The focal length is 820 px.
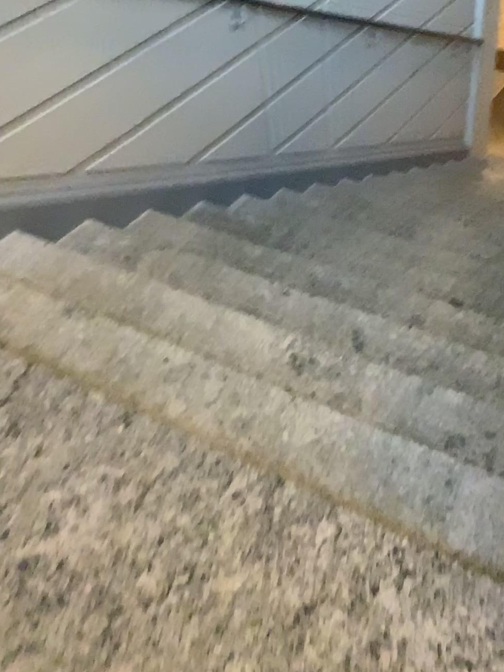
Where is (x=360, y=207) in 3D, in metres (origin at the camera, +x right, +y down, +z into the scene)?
(0.59, -0.69, 4.36)

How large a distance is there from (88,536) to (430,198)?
148 inches

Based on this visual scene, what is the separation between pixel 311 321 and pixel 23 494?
1.21 metres

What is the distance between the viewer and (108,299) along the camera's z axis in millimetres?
2564

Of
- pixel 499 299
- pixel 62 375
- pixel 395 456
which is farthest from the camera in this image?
pixel 499 299

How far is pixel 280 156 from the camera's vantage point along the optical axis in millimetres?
4423

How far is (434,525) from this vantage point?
168cm

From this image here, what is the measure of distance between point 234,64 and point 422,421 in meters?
2.40

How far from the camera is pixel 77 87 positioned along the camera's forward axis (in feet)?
10.1

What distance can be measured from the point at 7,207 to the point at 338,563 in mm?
2009

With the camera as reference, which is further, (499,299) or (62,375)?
(499,299)

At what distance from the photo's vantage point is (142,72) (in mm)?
3342

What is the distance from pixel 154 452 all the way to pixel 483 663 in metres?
0.77

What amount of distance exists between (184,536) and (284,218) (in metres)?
2.52

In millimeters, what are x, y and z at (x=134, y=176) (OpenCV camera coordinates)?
(-496, -678, 3477)

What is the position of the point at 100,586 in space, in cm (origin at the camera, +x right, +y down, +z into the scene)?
(-27, 45, 151)

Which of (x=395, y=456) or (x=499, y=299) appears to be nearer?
(x=395, y=456)

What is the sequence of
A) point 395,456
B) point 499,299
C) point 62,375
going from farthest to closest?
point 499,299, point 62,375, point 395,456

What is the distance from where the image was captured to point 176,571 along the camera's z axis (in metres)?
1.51

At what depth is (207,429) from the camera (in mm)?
1785

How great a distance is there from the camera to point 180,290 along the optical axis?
8.91 feet

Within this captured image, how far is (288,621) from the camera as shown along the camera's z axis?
1413 millimetres
